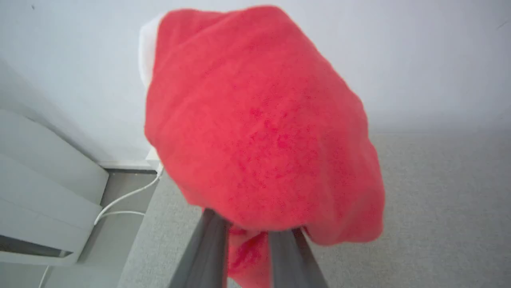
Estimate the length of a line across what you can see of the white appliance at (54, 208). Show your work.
Real size ≈ 42.3 cm
Edges: (54, 133), (54, 265)
Size in the image = 265 - 133 = 132 px
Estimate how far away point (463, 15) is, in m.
0.261
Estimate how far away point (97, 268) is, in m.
0.622
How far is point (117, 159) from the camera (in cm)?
72.2
